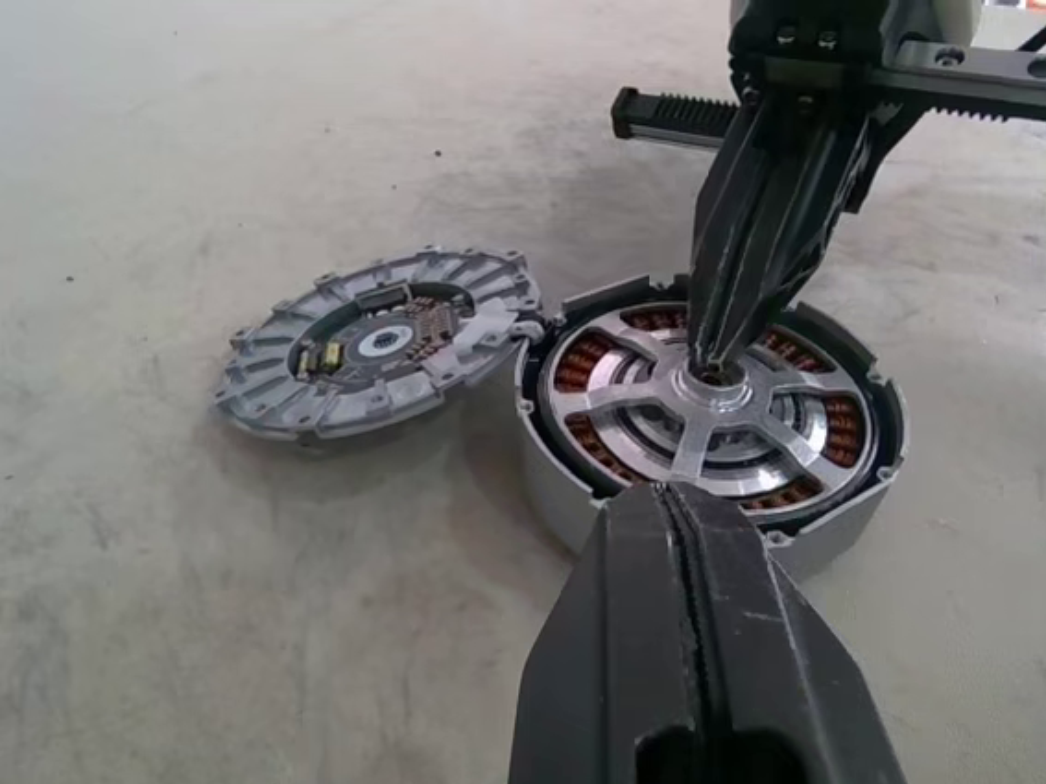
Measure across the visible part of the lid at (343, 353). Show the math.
Physical span ≈ 8.6 cm
Edges: (218, 389), (540, 299)
Span in the image = √((540 − 218)² + (389 − 299)²) = 334 px
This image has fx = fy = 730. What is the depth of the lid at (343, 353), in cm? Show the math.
Depth = focal length × physical span ÷ span in the image = 730 × 8.6 ÷ 334 = 18.8 cm
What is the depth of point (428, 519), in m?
0.173
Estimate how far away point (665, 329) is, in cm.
18.9
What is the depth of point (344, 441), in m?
0.187
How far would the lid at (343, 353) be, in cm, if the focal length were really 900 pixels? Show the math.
Depth = focal length × physical span ÷ span in the image = 900 × 8.6 ÷ 334 = 23.2 cm
